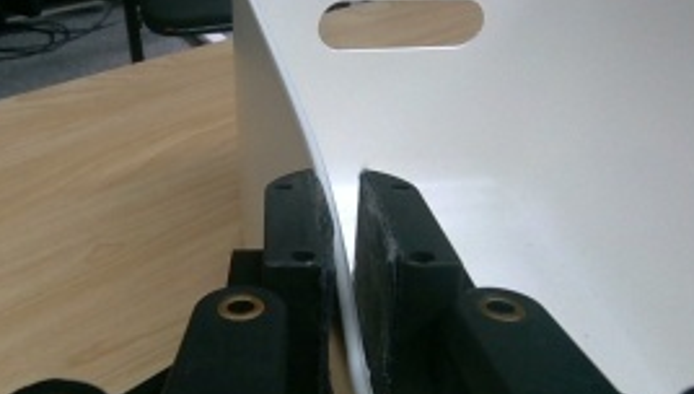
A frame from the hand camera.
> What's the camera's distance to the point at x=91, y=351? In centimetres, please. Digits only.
23.4
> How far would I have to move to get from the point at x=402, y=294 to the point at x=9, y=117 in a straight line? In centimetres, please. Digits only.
38.6
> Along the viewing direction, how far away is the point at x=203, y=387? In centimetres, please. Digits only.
5.7
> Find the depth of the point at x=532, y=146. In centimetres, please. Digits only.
32.3
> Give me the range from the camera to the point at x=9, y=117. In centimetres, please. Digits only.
36.9
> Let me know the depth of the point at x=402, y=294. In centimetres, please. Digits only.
7.8
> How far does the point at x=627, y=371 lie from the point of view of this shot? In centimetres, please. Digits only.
24.7
